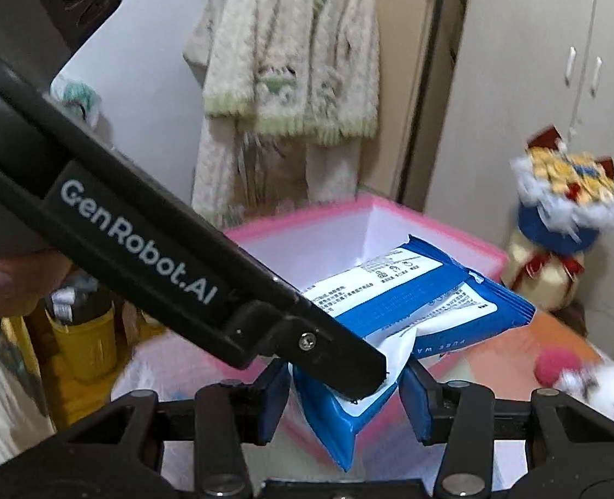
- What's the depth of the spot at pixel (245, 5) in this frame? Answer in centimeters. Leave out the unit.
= 91.1
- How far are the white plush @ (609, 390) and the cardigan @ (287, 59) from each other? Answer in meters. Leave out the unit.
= 1.035
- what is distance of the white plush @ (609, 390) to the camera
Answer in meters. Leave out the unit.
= 0.280
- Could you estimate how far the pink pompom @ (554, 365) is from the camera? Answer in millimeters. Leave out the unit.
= 379
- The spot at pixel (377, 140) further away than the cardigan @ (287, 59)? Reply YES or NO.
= YES
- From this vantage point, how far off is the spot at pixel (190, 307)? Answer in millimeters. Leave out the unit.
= 84
